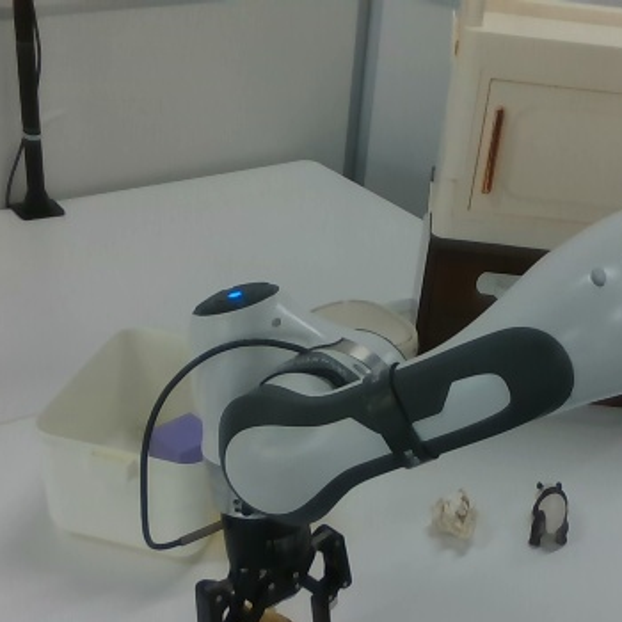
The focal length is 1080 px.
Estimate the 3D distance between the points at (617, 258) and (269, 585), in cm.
43.2
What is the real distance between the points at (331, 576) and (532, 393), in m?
0.399
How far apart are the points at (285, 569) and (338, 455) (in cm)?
26.2
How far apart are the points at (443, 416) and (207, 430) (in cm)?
25.5
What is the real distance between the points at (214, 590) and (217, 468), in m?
0.112
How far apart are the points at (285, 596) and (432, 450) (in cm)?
31.6
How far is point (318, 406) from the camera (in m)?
0.703
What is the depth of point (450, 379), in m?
0.658
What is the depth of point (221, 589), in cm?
91.2
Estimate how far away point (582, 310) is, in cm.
63.9
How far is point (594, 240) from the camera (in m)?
0.652
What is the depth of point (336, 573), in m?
0.981
